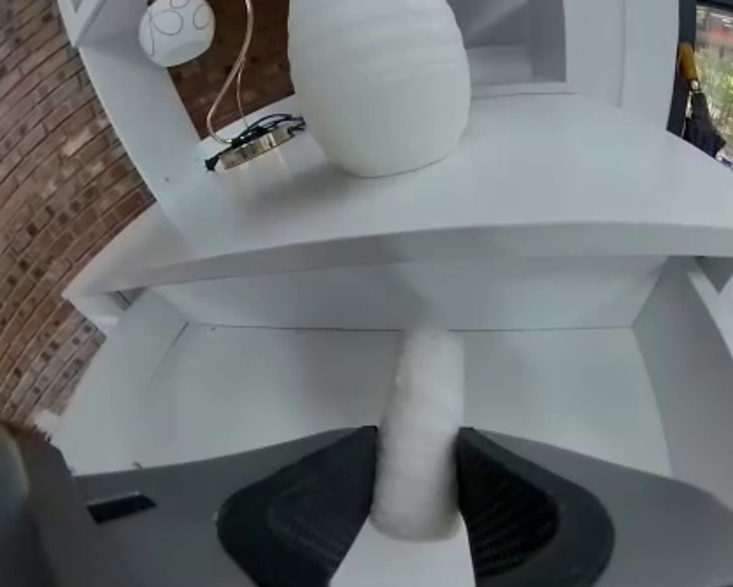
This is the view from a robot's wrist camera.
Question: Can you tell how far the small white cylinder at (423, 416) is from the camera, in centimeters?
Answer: 9.6 centimeters

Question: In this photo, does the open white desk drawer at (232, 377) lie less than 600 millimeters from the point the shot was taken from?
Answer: yep

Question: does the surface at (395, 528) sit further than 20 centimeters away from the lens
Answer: nope

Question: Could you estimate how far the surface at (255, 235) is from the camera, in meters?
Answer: 0.149 meters

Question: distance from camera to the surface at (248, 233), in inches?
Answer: 6.1 inches

